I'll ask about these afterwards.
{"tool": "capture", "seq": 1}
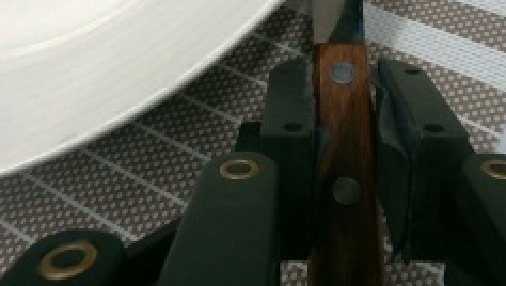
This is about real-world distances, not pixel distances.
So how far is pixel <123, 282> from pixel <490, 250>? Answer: Close to 5.0cm.
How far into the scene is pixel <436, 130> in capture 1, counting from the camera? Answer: The depth is 7.7cm.
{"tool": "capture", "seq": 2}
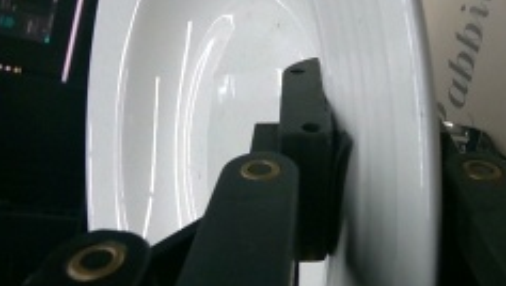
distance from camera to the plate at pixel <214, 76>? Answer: The plate at pixel <214, 76> sits about 20.1cm away.
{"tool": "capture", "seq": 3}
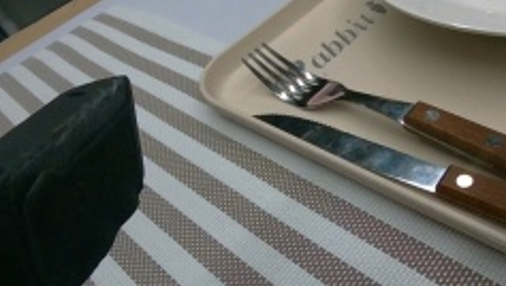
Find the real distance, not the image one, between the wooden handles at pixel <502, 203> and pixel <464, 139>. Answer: Just about 3.0cm.
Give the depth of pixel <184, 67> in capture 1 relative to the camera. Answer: Around 9.6cm.
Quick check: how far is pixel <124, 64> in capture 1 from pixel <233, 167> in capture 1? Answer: The distance is about 4.1cm.
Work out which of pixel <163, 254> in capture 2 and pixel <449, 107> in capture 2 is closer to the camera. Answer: Closer: pixel <163, 254> in capture 2
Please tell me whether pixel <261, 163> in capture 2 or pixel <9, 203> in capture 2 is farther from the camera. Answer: Pixel <9, 203> in capture 2 is further.
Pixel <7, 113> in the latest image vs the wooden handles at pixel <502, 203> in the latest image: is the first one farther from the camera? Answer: Yes
